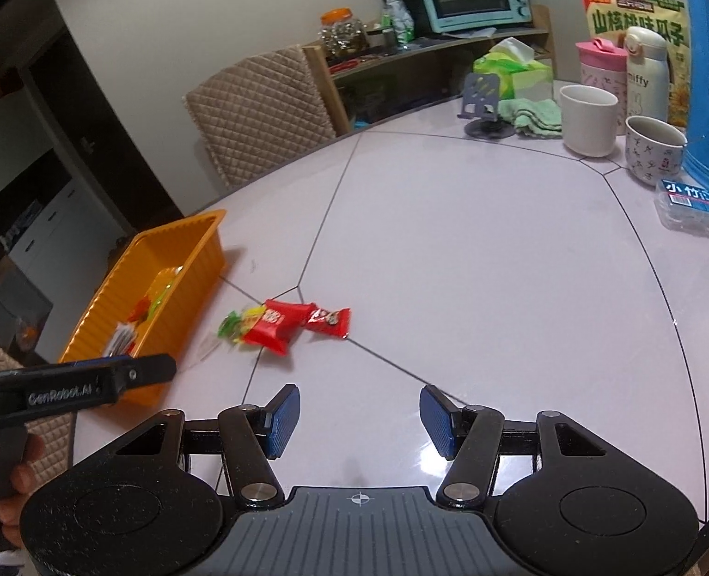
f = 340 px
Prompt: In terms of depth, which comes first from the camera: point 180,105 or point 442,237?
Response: point 442,237

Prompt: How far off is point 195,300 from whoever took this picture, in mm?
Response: around 385 mm

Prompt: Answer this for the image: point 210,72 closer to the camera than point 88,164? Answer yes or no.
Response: yes

